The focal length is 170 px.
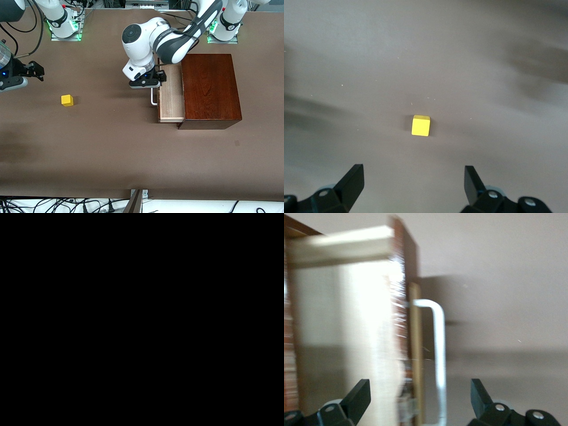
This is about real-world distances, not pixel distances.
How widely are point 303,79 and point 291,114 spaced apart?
0.123 meters

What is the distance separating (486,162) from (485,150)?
44 millimetres

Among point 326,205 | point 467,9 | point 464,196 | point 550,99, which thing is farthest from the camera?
point 464,196

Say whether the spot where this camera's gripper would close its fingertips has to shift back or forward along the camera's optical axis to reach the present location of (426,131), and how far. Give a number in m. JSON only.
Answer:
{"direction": "forward", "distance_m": 0.339}

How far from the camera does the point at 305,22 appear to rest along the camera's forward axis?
0.490m

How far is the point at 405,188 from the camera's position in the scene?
0.594 metres

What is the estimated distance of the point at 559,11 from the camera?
492mm

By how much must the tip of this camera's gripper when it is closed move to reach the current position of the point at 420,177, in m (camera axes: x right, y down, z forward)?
(-0.012, 0.182, 0.422)

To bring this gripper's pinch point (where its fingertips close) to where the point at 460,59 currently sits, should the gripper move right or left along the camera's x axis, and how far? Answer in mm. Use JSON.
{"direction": "right", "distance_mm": 109}

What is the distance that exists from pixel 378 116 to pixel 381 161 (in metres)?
0.153

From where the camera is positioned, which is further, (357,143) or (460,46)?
(357,143)

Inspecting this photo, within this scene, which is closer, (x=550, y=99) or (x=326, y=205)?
(x=326, y=205)

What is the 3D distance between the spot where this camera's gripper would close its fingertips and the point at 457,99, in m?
0.396

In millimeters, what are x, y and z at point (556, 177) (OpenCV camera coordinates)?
(451, 242, 591)

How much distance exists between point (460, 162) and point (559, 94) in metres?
0.382

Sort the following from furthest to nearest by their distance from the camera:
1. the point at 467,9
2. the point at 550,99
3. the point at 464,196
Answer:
the point at 464,196
the point at 550,99
the point at 467,9

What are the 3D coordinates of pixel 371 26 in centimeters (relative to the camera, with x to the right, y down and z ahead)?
(-16.1, -23.4, 49.4)

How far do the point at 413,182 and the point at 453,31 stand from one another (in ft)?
1.650

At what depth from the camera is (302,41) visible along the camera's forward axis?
50.0 cm

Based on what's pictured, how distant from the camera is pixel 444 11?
0.489 m

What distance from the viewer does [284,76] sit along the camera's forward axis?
517mm

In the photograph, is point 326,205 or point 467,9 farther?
point 467,9

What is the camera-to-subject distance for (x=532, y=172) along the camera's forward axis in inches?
23.08

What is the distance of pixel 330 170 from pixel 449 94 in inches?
18.56

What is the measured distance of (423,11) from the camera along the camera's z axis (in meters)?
0.488

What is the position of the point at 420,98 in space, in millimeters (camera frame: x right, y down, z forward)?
(-21, -26, 535)

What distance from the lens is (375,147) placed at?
1.850ft
